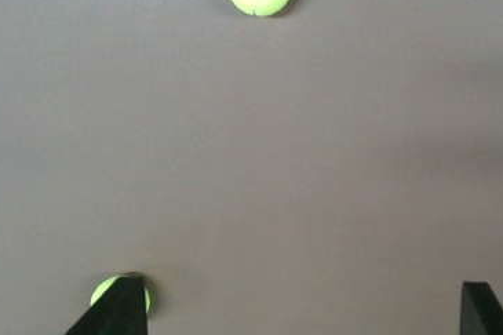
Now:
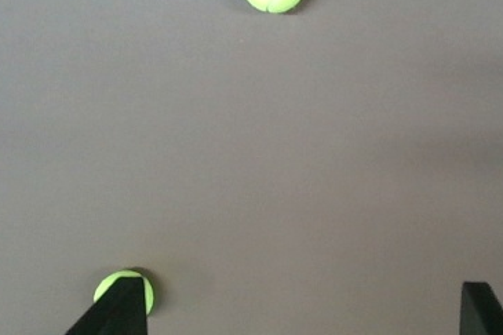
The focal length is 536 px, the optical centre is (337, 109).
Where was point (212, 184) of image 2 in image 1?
[206, 187]
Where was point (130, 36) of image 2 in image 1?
[121, 43]
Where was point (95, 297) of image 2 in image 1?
[93, 299]
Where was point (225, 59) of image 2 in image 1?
[215, 63]
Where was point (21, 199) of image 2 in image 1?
[17, 206]
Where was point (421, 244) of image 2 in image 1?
[414, 242]
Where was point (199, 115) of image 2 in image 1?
[190, 119]
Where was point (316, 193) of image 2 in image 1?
[308, 194]
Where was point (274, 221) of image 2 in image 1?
[268, 222]
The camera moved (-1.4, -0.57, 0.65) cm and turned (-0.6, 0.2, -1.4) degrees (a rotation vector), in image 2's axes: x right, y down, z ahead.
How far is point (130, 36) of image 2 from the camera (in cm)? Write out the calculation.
Same point in image 1: (121, 43)
Lens distortion: small
With the camera's turn undone = (121, 43) rotated by (0.6, -0.2, 1.4) degrees = (120, 32)
Parallax in x = 120 − 130 = -10 px
Pixels from centre = 120 − 337 = -217 px
Depth = (focal length × move right − pixels from centre × move ahead) / parallax = (536 × (-1.4) − (-217) × 0.65) / (-10) = (-750.4 − (-141.05)) / (-10) = -609.35 / (-10) = 60.9 cm
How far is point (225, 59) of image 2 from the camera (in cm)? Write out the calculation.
Same point in image 1: (215, 63)
Lens distortion: small
With the camera's turn undone = (215, 63) rotated by (0.6, -0.2, 1.4) degrees = (214, 54)
Parallax in x = 214 − 225 = -11 px
Pixels from centre = 214 − 337 = -123 px
Depth = (focal length × move right − pixels from centre × move ahead) / parallax = (536 × (-1.4) − (-123) × 0.65) / (-11) = (-750.4 − (-79.95)) / (-11) = -670.45 / (-11) = 61.0 cm
